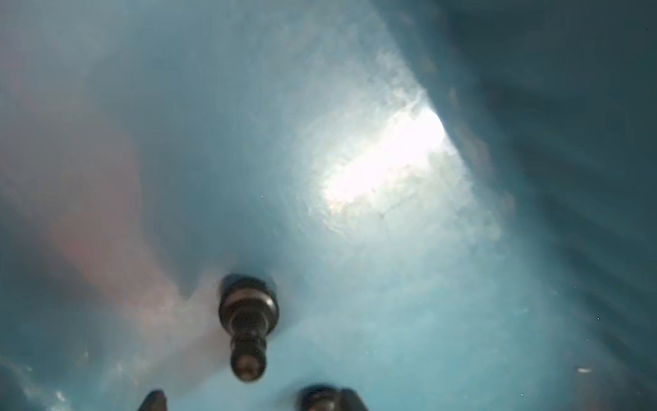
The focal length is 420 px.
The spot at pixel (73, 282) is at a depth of 9.7 cm.
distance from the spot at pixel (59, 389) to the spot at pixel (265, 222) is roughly 7.5 cm
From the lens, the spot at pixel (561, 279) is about 12.2 cm away.
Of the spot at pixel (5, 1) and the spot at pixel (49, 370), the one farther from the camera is the spot at pixel (49, 370).
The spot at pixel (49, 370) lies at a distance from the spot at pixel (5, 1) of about 8.9 cm.
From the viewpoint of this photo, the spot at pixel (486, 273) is 12.1 cm away.
